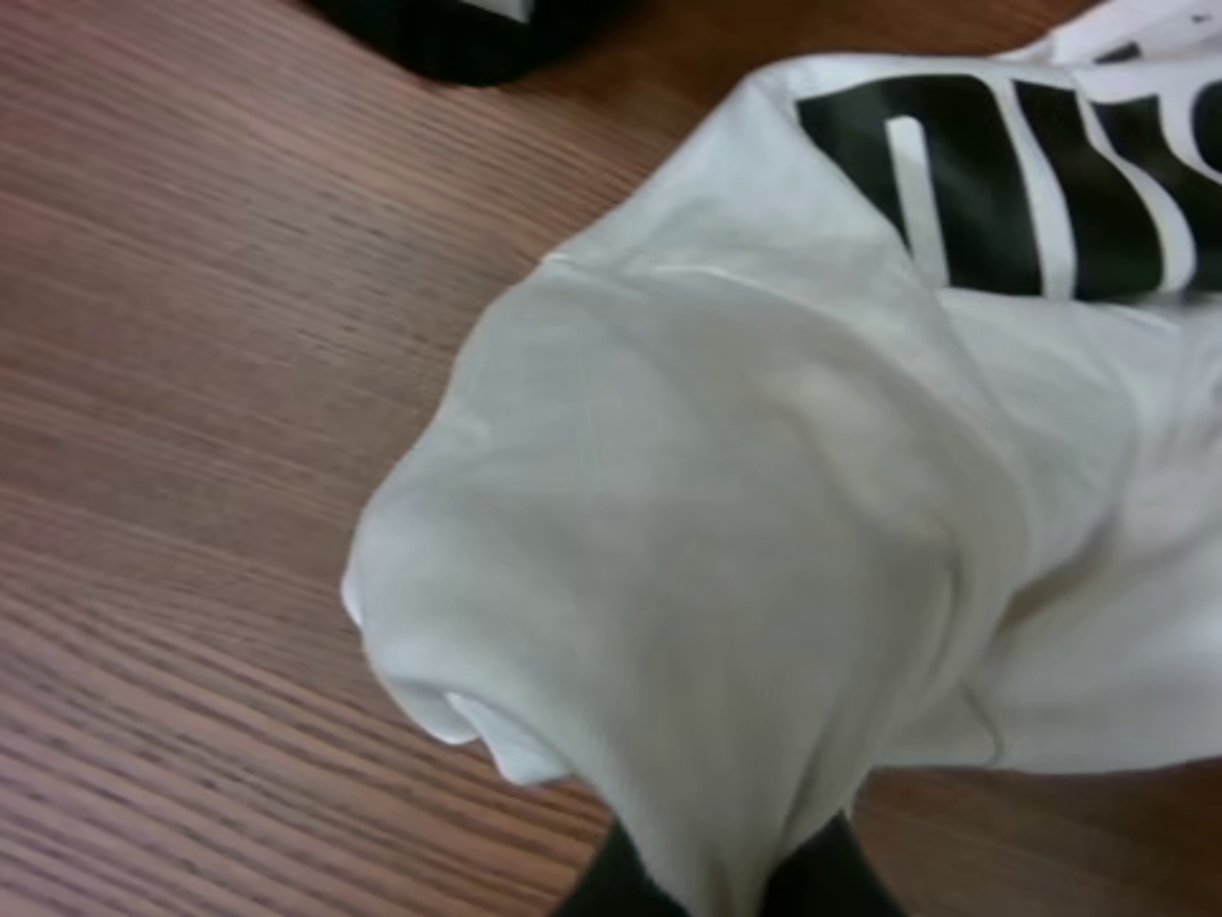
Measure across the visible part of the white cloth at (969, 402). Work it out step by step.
Actual span ≈ 18.9 cm
Endpoints: (888, 57), (1055, 769)
Span in pixels = √((1055 − 888)² + (769 − 57)²) = 731 px
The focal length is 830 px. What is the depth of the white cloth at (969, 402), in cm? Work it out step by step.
Distance = focal length × actual span ÷ span in pixels = 830 × 18.9 ÷ 731 = 21.5 cm
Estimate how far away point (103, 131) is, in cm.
20.5
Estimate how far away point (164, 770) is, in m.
0.211
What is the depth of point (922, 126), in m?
0.192
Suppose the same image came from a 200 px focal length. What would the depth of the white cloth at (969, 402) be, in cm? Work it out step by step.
Distance = focal length × actual span ÷ span in pixels = 200 × 18.9 ÷ 731 = 5.2 cm
